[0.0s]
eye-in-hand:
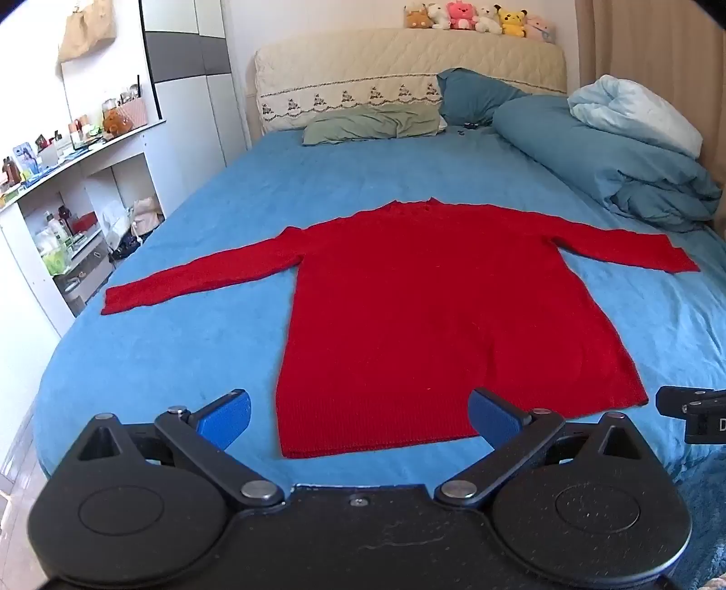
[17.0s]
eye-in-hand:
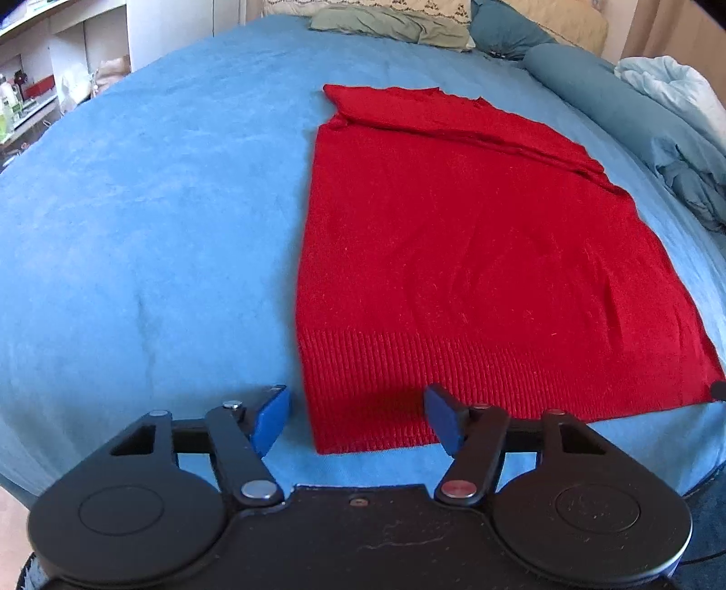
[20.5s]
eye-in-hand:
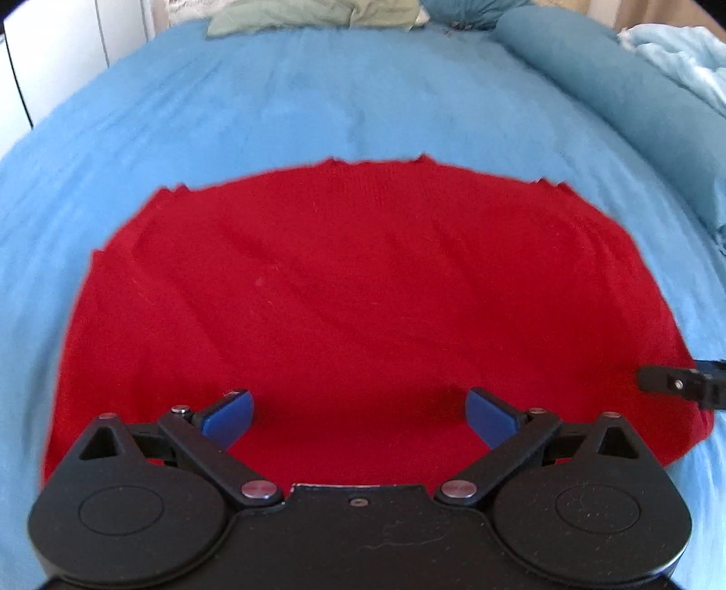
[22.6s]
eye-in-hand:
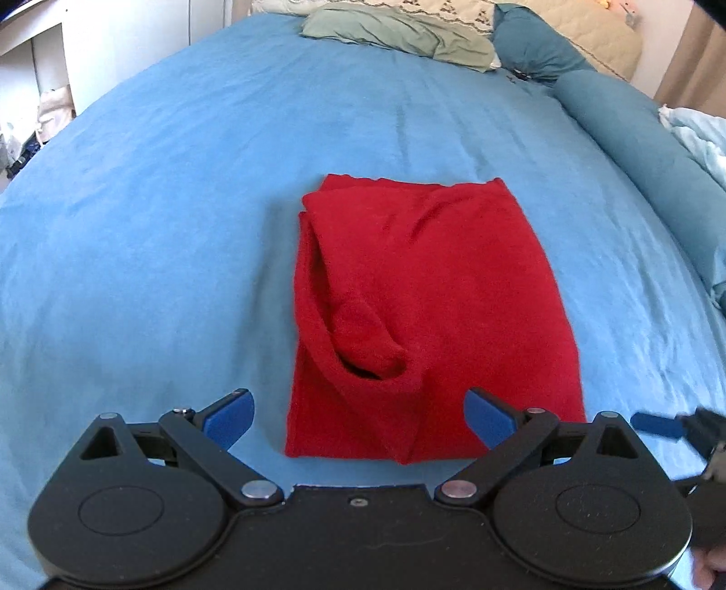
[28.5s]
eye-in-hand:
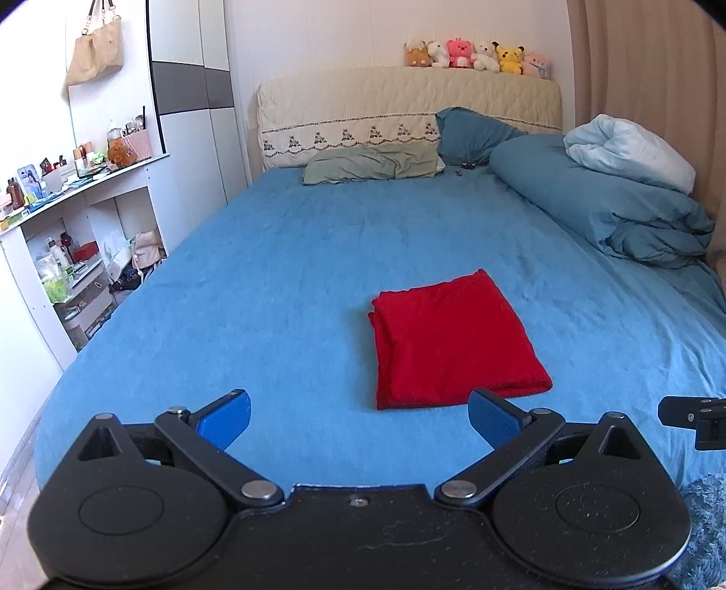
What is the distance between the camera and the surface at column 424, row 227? 86.6 cm.
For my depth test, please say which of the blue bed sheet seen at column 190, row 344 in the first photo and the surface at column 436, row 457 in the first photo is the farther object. The blue bed sheet seen at column 190, row 344 in the first photo.
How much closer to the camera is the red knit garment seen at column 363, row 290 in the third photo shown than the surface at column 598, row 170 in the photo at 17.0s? 19.6 cm.
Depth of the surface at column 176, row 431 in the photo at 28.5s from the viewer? 8.0 cm.
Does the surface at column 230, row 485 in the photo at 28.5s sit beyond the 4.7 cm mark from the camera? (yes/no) Yes.
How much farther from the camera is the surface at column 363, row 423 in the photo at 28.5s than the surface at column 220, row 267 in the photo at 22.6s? 14.0 cm.
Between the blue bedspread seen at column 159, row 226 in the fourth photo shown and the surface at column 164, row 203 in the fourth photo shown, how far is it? 3.3 cm.
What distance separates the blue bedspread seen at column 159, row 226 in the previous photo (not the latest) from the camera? 24.8 cm.
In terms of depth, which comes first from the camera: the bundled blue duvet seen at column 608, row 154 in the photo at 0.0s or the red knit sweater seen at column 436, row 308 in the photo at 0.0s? The red knit sweater.
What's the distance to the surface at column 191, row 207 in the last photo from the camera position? 123.1 cm.
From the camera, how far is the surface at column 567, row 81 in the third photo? 46.7 cm.
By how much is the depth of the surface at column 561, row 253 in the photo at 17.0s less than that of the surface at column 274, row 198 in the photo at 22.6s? 6.3 cm.
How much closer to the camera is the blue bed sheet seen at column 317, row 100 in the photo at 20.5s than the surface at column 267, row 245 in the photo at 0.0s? 28.6 cm.
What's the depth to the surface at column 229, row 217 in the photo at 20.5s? 20.8 cm.
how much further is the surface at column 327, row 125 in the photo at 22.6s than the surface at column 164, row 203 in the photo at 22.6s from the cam 12.4 cm.
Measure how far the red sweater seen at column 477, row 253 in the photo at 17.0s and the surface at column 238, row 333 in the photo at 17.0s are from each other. 15.5 cm.
